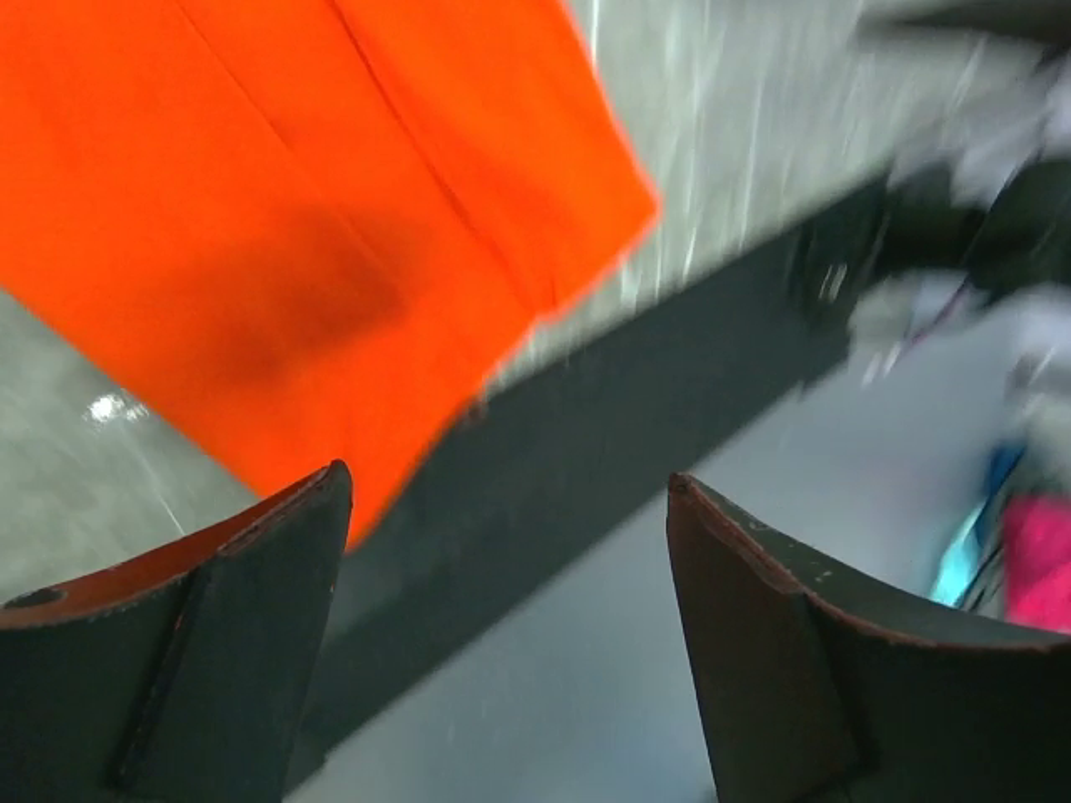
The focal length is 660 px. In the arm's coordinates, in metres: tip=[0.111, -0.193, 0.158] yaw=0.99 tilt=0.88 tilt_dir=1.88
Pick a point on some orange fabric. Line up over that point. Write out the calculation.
Orange fabric: at (295, 213)
Going straight down, the gripper lands at: (301, 378)
Offset right in the picture ≈ 0.002 m
Offset up in the picture ≈ 0.065 m
Picture right, in the arm's axes = (cos(yaw), sin(yaw)) = (cos(0.99), sin(0.99)) = (0.549, 0.836)
Picture up, in the arm's axes = (-sin(yaw), cos(yaw)) = (-0.836, 0.549)
Move = offset right × picture right + offset up × picture up = 0.002 × (0.549, 0.836) + 0.065 × (-0.836, 0.549) = (-0.053, 0.037) m
Target = tip + move = (0.111, -0.193) + (-0.053, 0.037) = (0.058, -0.156) m
Length of the move = √((-0.053)² + 0.037²) = 0.065 m
Lined up before moving (within 0.02 m)? 0.065 ≥ 0.02, so no
